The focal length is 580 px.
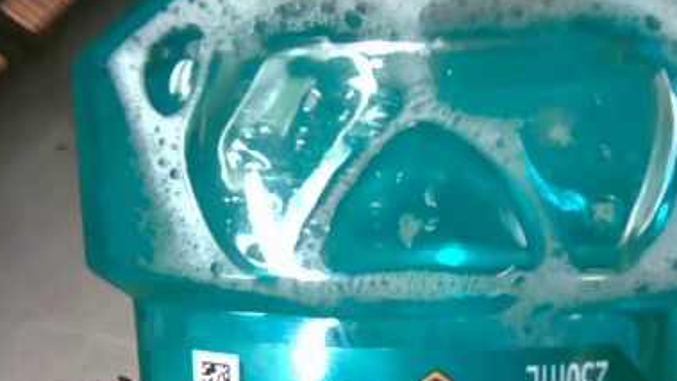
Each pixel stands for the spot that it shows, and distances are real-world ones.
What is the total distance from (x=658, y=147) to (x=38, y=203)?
181 mm

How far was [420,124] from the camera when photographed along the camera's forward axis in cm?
6.1

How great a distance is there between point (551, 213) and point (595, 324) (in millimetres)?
13

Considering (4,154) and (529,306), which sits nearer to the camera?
(529,306)

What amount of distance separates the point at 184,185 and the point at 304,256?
0.02 m

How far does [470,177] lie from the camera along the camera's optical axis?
0.06 meters

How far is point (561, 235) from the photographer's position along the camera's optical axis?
0.06 meters

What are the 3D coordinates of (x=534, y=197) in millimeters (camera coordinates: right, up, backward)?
(21, -1, -59)

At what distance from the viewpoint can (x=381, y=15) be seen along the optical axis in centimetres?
6.3

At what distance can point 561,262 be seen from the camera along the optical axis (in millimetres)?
58

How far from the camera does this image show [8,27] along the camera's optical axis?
17.1 cm

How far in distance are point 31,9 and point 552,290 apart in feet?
0.54

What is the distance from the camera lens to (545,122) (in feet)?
0.20

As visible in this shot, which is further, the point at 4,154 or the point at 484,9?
the point at 4,154

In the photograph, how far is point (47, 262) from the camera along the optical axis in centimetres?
18.8

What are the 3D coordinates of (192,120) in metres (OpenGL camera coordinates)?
(-0.016, 0.007, -0.067)

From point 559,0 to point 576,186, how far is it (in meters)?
0.02

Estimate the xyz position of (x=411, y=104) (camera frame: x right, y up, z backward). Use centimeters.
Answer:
(0.8, 0.9, -6.1)

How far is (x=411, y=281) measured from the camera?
59 millimetres

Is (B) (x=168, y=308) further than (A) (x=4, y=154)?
No
